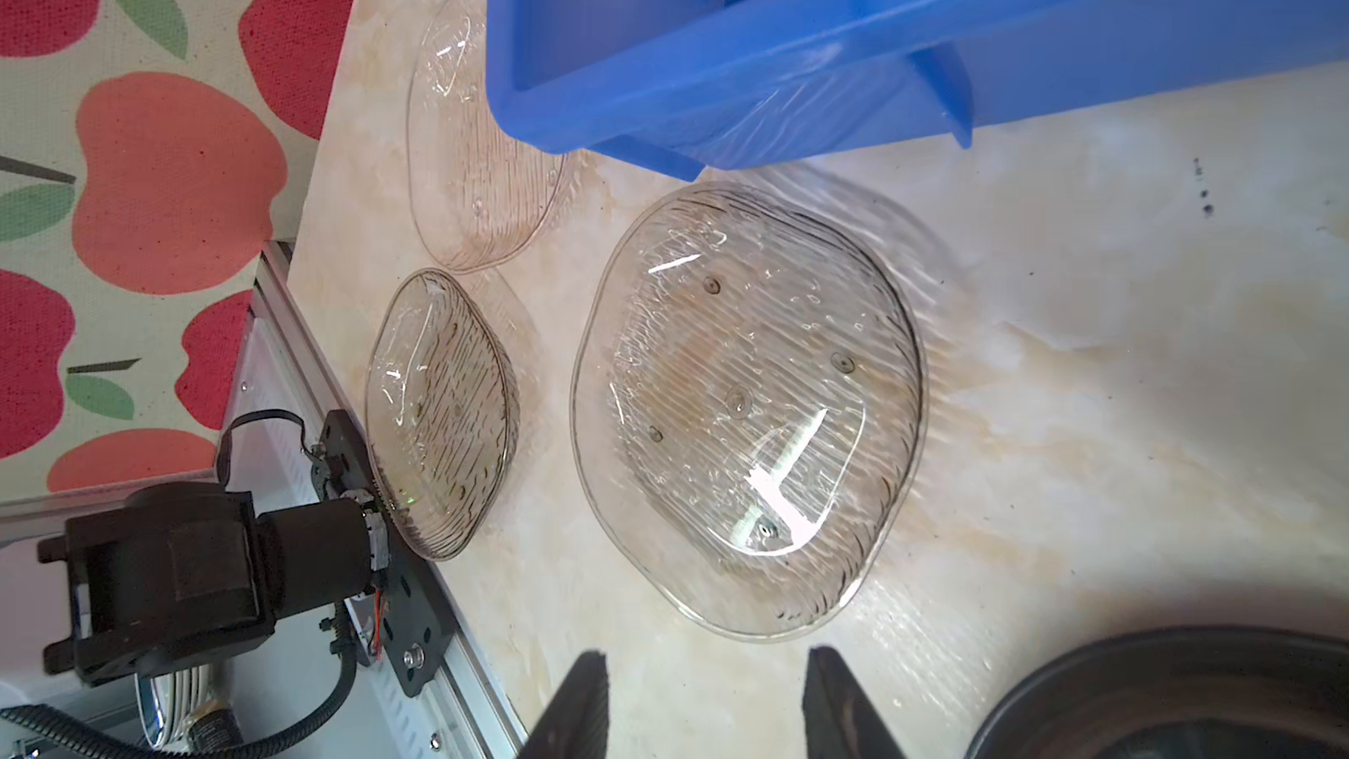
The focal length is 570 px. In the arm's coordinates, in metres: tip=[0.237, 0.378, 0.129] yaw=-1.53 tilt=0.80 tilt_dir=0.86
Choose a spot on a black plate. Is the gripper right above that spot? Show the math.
Black plate: at (1243, 758)
Going straight down, the gripper lands at: (905, 533)
Error right in the image ≈ 0.080 m
Error up in the image ≈ -0.037 m
Image right, in the arm's axes = (cos(yaw), sin(yaw)) = (cos(-1.53), sin(-1.53)) = (0.041, -0.999)
Image up, in the arm's axes = (-sin(yaw), cos(yaw)) = (0.999, 0.041)
Move = error right · image right + error up · image up = 0.080 · (0.041, -0.999) + (-0.037) · (0.999, 0.041) = (-0.034, -0.081) m
Goal = tip + move = (0.237, 0.378) + (-0.034, -0.081) = (0.203, 0.297) m
Distance to move = √((-0.034)² + (-0.081)²) = 0.088 m
Lined up (within 0.02 m)? 0.088 ≥ 0.02, so no
